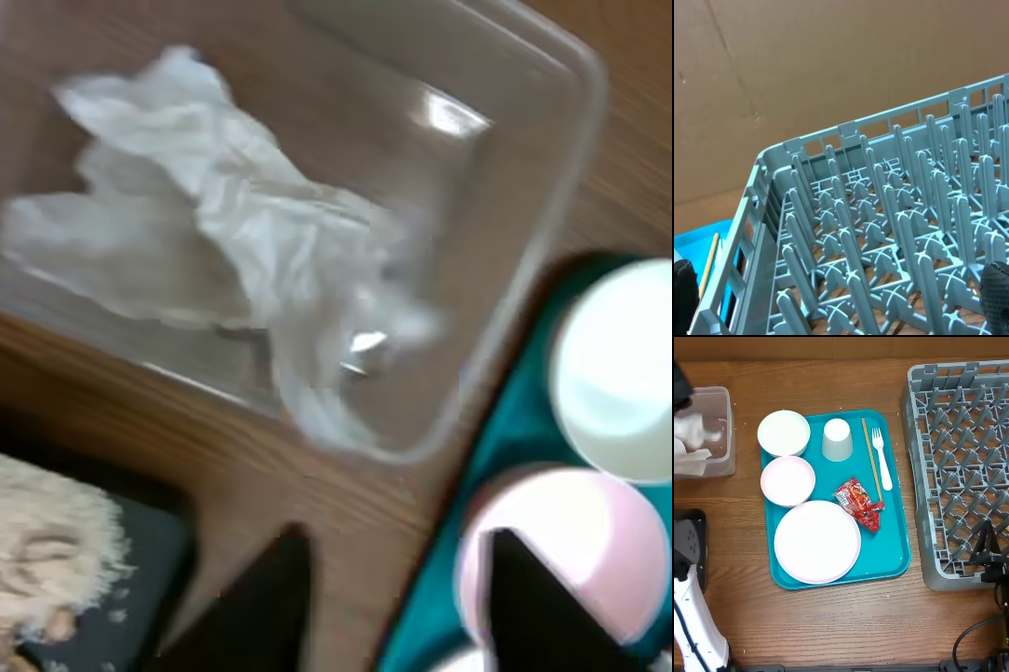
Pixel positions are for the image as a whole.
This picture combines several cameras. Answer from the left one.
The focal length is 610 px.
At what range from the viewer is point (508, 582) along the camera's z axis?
7.5 cm

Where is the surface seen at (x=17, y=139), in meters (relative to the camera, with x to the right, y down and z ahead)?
(-0.156, -0.097, 0.317)

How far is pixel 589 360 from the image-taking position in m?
0.34

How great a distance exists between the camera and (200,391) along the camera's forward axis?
34.1 centimetres

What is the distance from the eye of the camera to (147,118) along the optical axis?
0.935 ft

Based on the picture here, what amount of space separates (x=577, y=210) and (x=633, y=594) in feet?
0.74

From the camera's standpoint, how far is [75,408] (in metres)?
0.34

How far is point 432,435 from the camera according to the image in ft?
0.81

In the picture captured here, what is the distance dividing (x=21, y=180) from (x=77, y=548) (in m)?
0.19

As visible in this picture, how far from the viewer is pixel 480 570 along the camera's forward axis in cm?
33.1

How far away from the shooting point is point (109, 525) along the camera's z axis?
1.125 ft

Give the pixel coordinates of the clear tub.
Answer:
[566, 90]

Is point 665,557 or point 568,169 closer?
point 568,169

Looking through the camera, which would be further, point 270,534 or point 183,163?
point 270,534

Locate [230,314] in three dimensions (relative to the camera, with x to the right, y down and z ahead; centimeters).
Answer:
(-5.3, -1.1, 32.2)

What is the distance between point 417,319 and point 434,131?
104mm

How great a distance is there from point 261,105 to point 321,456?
19.3 centimetres

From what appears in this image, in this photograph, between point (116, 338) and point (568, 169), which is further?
point (116, 338)
